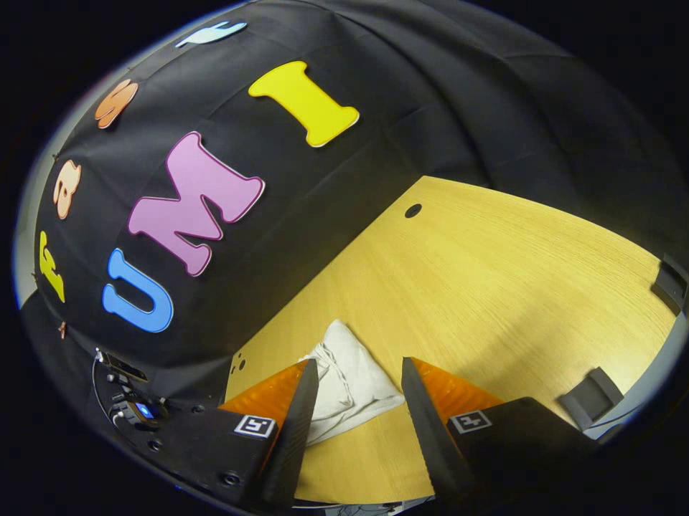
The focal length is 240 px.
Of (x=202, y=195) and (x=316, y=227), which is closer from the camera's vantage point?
(x=202, y=195)

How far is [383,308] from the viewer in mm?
444

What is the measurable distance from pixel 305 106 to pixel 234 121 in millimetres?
189

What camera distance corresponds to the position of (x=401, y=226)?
0.606 meters

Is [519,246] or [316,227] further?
[316,227]

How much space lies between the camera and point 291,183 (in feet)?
1.892

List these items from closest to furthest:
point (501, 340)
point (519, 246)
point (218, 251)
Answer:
point (501, 340), point (519, 246), point (218, 251)

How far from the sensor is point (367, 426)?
0.262 m

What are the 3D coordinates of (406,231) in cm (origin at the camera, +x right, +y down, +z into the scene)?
(15.9, -7.9, 57.4)

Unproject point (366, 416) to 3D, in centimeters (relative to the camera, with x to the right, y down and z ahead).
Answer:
(2.9, 26.4, 26.3)

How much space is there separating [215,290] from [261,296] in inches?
6.30

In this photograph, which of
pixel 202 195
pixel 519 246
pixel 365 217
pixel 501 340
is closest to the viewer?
pixel 501 340

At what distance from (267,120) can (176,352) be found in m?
1.009

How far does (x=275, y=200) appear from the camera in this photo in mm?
587

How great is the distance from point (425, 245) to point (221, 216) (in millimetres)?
528

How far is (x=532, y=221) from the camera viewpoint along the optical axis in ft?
0.971

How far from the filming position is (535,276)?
244 millimetres

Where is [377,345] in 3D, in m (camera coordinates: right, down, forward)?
(0.059, 0.179, 0.386)

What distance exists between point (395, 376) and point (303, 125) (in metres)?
0.661

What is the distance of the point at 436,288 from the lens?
1.250ft

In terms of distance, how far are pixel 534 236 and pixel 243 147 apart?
665mm

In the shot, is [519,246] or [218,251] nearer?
[519,246]

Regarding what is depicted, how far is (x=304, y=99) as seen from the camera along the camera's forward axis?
1.517ft
